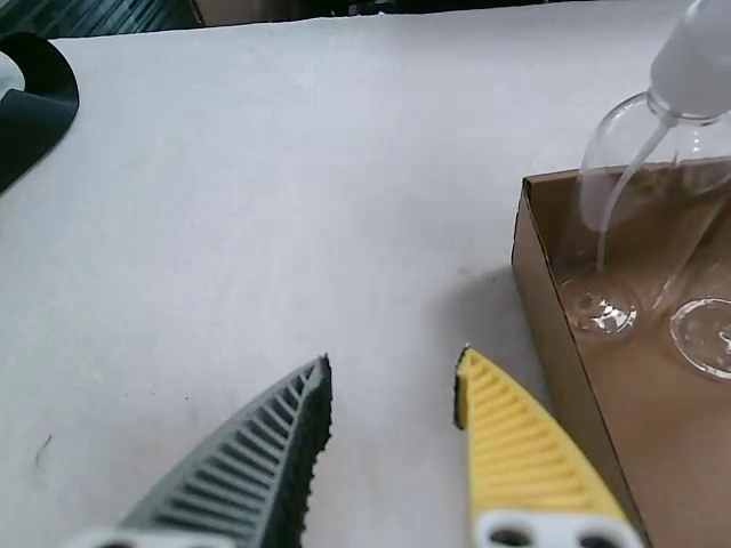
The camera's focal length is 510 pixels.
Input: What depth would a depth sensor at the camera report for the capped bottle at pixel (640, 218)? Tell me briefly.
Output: Close to 17.1 centimetres.
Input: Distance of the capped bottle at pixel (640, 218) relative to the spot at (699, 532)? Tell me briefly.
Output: Somewhere around 10.8 centimetres.
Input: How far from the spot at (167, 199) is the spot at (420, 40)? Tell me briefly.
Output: Straight line: 23.1 centimetres.
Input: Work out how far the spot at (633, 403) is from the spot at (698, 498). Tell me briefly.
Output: Somewhere around 3.8 centimetres.
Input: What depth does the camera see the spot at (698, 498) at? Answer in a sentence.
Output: It's 17.9 centimetres away.
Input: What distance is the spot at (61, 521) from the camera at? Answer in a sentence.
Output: The camera is 20.3 centimetres from the spot at (61, 521).
